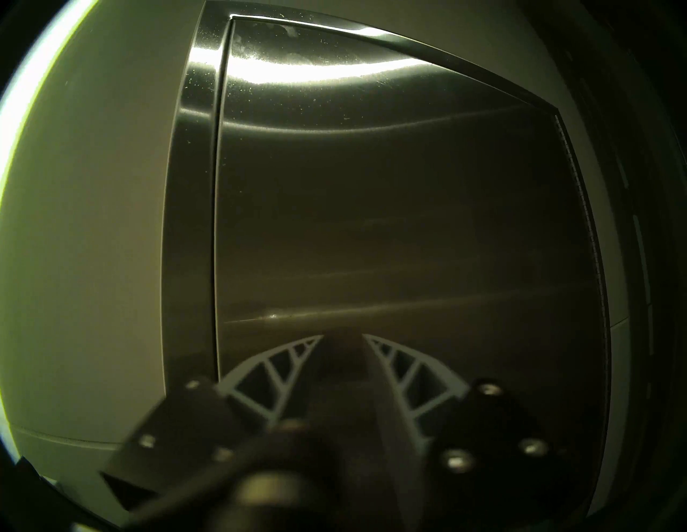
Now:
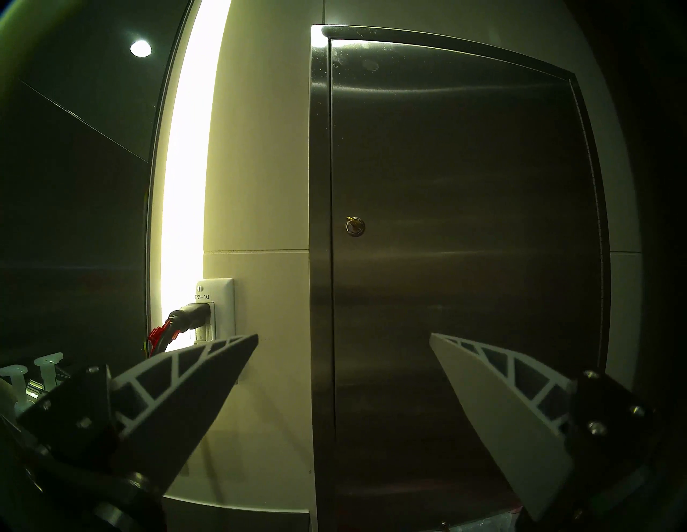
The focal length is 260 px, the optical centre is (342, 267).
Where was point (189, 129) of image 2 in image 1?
out of view
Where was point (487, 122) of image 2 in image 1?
[317, 154]
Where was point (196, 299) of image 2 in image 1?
out of view
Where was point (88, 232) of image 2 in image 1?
out of view
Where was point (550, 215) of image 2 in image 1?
[438, 333]
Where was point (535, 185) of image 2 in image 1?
[409, 279]
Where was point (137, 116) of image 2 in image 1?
out of view
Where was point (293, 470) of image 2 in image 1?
out of view
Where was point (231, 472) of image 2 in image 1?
out of view
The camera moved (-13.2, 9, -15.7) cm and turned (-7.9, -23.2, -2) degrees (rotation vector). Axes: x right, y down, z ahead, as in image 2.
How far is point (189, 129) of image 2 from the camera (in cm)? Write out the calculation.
Match in image 1: out of view, so can't triangulate
Estimated depth ≈ 28.9 cm
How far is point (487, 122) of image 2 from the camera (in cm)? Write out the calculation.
Match in image 1: (317, 154)
Lens distortion: too large to triangulate
Estimated depth ≈ 29.7 cm
